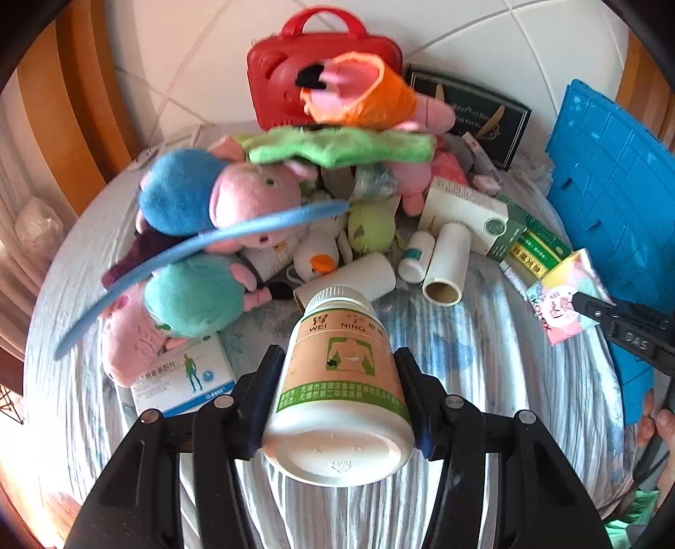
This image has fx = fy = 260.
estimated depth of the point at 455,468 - 48 millimetres
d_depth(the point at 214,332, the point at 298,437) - 174 millimetres
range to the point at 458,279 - 251 millimetres
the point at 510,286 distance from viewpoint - 296 millimetres
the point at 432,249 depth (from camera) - 281 millimetres
